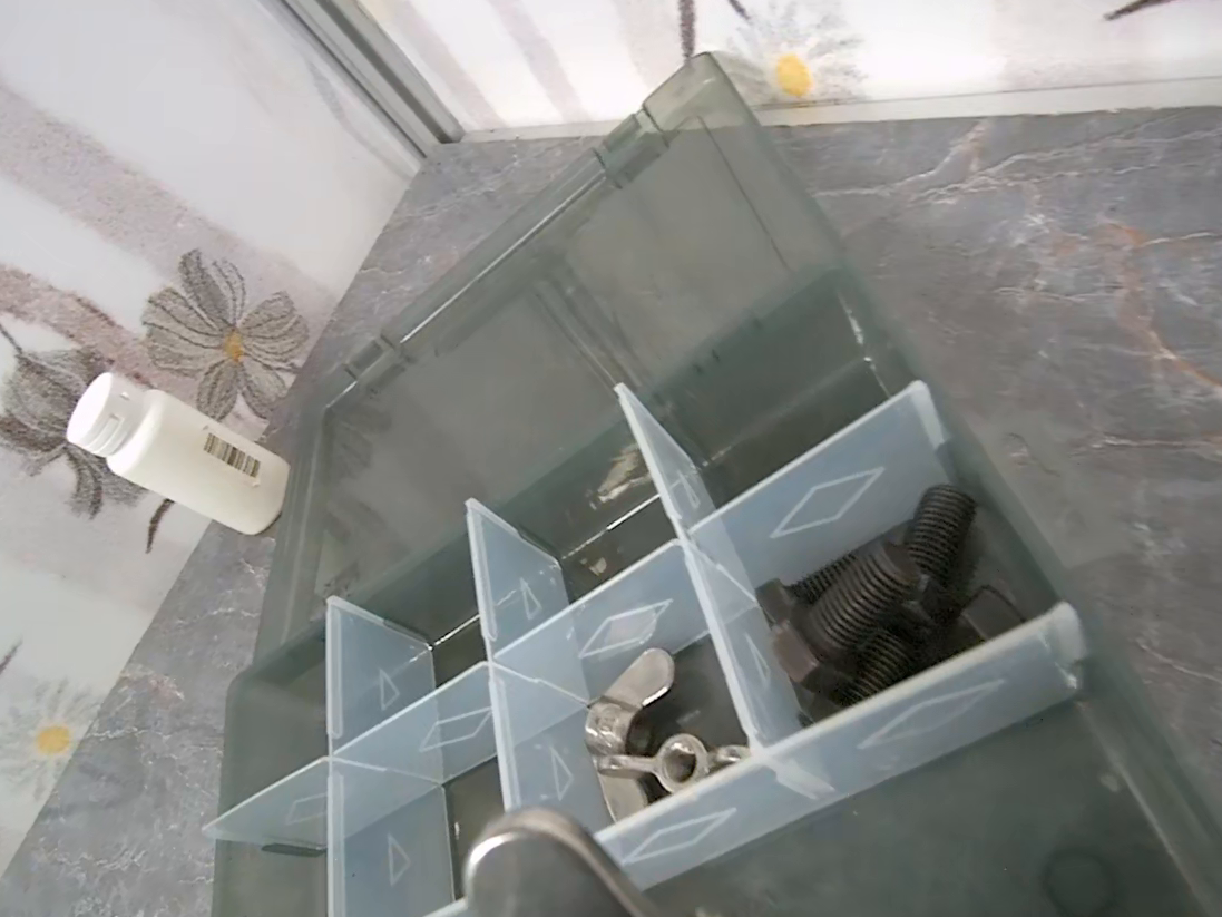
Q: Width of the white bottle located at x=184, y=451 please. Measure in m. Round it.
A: 0.05
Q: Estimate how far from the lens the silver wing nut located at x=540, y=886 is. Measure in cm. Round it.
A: 8
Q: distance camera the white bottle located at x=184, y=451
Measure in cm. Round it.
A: 42
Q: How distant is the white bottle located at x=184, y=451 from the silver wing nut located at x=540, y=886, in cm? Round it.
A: 41
